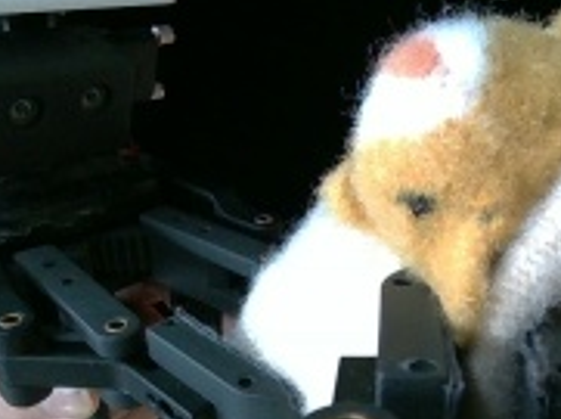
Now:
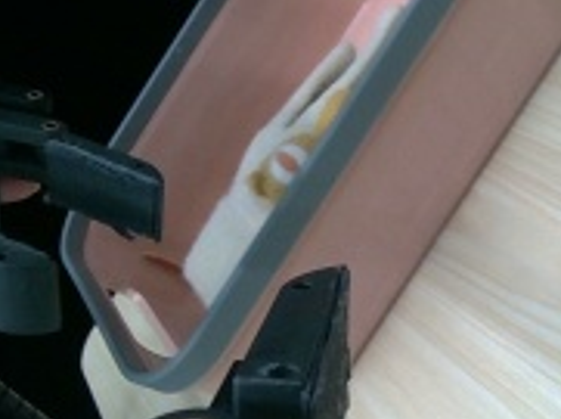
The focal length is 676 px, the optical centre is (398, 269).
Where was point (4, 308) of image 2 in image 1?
moved
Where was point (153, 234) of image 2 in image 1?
moved
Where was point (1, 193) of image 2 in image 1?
moved
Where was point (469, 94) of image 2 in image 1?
out of view
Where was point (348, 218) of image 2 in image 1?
out of view
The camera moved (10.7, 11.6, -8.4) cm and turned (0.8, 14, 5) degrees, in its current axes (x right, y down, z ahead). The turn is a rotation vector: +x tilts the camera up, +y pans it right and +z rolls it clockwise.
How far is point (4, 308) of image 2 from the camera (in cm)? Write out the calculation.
Match in image 1: it moved, so can't triangulate
Depth ≈ 16.6 cm
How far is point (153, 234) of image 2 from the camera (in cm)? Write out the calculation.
Match in image 1: it moved, so can't triangulate
Depth ≈ 21.6 cm
